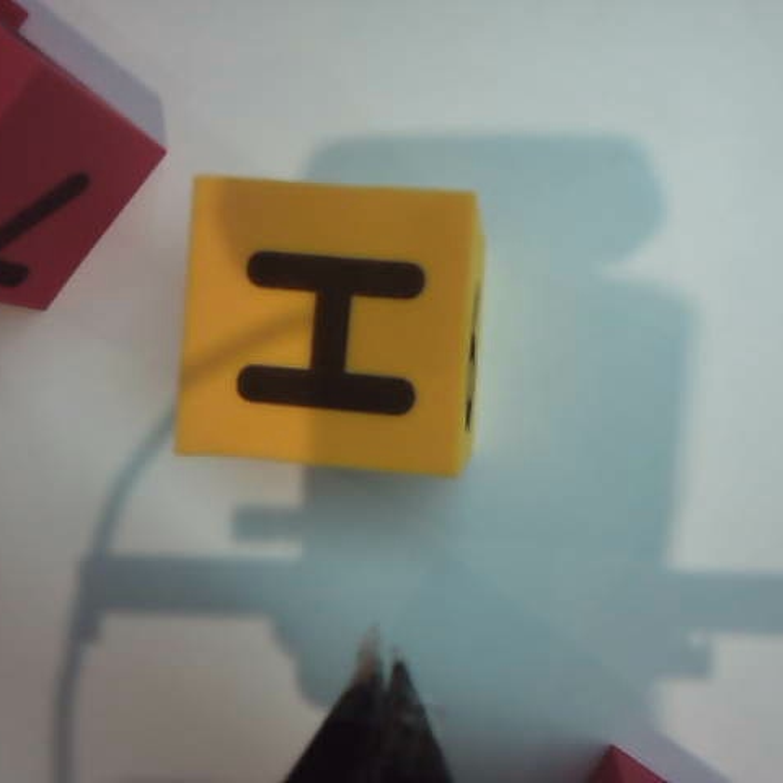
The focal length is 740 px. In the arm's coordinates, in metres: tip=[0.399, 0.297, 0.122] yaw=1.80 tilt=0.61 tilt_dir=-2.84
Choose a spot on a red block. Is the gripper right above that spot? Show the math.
Red block: pixel (38, 163)
Where the gripper would land: (439, 565)
Offset right in the picture ~ -0.081 m
Offset up in the picture ~ 0.085 m
Picture right, in the arm's axes = (cos(yaw), sin(yaw)) = (cos(1.80), sin(1.80)) = (-0.227, 0.974)
Picture up, in the arm's axes = (-sin(yaw), cos(yaw)) = (-0.974, -0.227)
Move = offset right * picture right + offset up * picture up = -0.081 * (-0.227, 0.974) + 0.085 * (-0.974, -0.227) = (-0.064, -0.098) m
Goal = tip + move = (0.399, 0.297) + (-0.064, -0.098) = (0.335, 0.199) m
Distance to move = sqrt((-0.064)**2 + (-0.098)**2) = 0.117 m
Lined up (within 0.02 m)? 0.117 >= 0.02, so no
